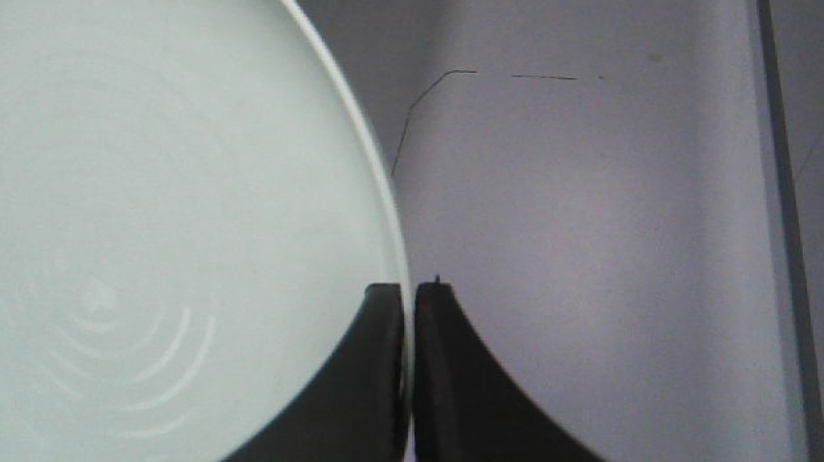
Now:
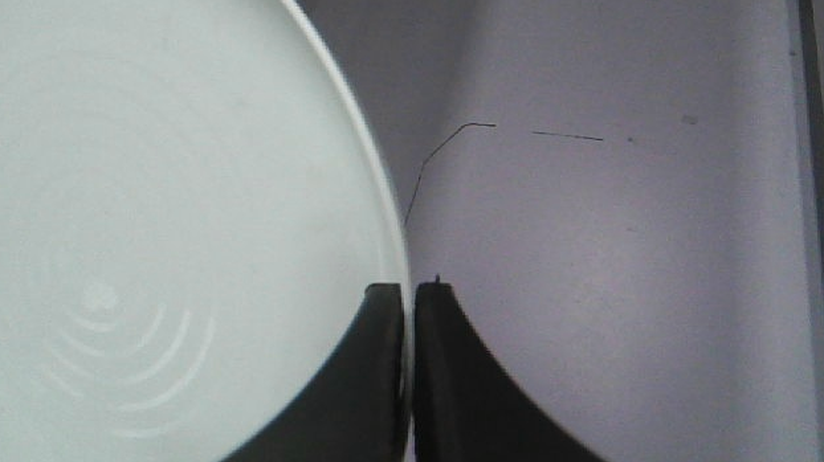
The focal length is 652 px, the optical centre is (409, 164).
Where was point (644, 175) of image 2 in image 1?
[615, 108]
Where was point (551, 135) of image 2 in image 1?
[529, 78]
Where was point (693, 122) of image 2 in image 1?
[658, 59]
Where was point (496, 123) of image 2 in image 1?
[476, 71]
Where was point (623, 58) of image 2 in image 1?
[592, 7]
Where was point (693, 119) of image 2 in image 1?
[658, 57]
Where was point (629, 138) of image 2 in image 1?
[601, 76]
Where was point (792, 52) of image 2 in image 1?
out of view
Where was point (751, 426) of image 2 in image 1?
[719, 315]
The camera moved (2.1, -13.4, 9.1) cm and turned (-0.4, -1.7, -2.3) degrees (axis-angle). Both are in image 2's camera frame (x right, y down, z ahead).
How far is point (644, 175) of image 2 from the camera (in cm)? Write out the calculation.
Same point in image 1: (615, 108)
Lens distortion: small
With the camera's turn undone = (615, 108) rotated by (0.4, 1.7, 2.3) degrees = (639, 112)
Shift in y = 112 - 175 = -63 px
Pixels from centre = 112 - 164 = -52 px
Depth = (focal length * move down - pixels from centre * move ahead) / shift = (652 * (-13.4) - (-52) * 9.1) / (-63) = (-8736.8 - (-473.2)) / (-63) = -8263.6 / (-63) = 131.2 cm
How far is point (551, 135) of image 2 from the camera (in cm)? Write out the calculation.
Same point in image 1: (529, 78)
Lens distortion: small
With the camera's turn undone = (529, 78) rotated by (0.4, 1.7, 2.3) degrees = (553, 78)
Shift in y = 78 - 135 = -57 px
Pixels from centre = 78 - 164 = -86 px
Depth = (focal length * move down - pixels from centre * move ahead) / shift = (652 * (-13.4) - (-86) * 9.1) / (-57) = (-8736.8 - (-782.6)) / (-57) = -7954.2 / (-57) = 139.5 cm
